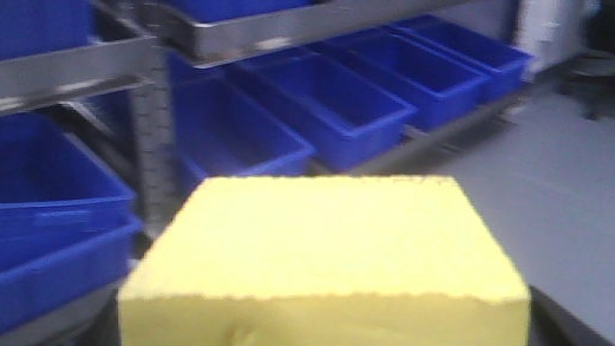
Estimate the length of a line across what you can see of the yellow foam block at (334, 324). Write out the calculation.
Actual span ≈ 5.7 cm
Edges: (119, 324), (529, 324)
Apparent span = 529 − 119 = 410 px
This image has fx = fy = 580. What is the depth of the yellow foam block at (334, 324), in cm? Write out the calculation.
Distance = focal length × actual span ÷ apparent span = 580 × 5.7 ÷ 410 = 8.1 cm
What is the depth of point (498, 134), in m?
2.868
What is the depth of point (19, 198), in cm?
141.2
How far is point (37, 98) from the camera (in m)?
0.994
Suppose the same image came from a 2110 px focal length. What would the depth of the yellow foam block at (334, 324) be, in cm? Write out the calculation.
Distance = focal length × actual span ÷ apparent span = 2110 × 5.7 ÷ 410 = 29.3 cm
